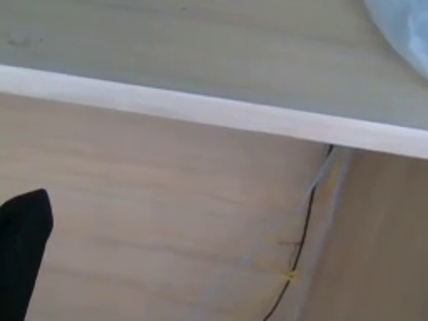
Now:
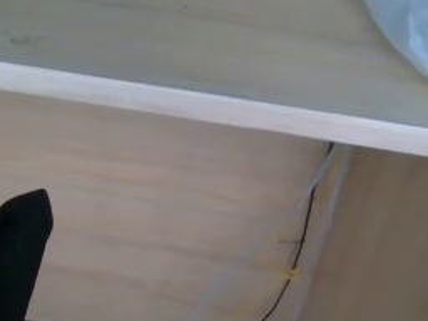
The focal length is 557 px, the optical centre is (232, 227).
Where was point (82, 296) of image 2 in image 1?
[82, 298]
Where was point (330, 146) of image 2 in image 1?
[329, 148]
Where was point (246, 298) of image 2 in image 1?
[246, 299]
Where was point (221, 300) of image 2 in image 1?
[221, 301]
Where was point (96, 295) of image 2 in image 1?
[95, 296]
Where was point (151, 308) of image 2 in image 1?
[151, 309]
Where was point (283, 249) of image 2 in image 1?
[283, 251]
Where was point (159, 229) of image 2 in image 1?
[159, 231]
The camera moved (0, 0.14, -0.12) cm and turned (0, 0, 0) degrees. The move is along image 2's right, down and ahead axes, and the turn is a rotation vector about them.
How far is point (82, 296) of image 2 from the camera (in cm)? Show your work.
Match in image 1: (82, 298)
Lens distortion: small
Without the rotation = (82, 298) rotated by (0, 0, 0) degrees = (82, 298)
Parallax in y = 298 - 296 = 2 px, too small to triangulate
Depth by eye ≈ 122.4 cm
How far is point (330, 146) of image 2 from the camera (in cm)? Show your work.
Match in image 1: (329, 148)
Lens distortion: small
Without the rotation = (329, 148) rotated by (0, 0, 0) degrees = (329, 148)
Parallax in y = 148 - 146 = 2 px, too small to triangulate
Depth by eye ≈ 89.1 cm
